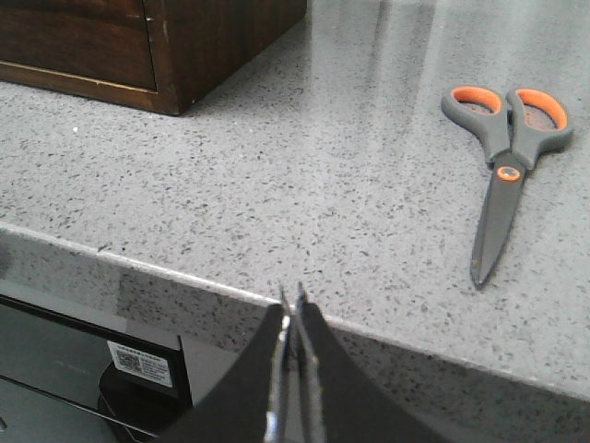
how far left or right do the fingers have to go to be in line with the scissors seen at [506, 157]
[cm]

Roughly 11.6 centimeters right for the scissors seen at [506, 157].

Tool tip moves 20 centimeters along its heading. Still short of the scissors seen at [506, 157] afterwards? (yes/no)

no

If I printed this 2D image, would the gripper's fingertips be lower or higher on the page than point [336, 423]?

The gripper's fingertips are higher in the 2D image.

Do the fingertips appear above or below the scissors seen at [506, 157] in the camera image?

In the camera image, the fingertips are below the scissors seen at [506, 157].

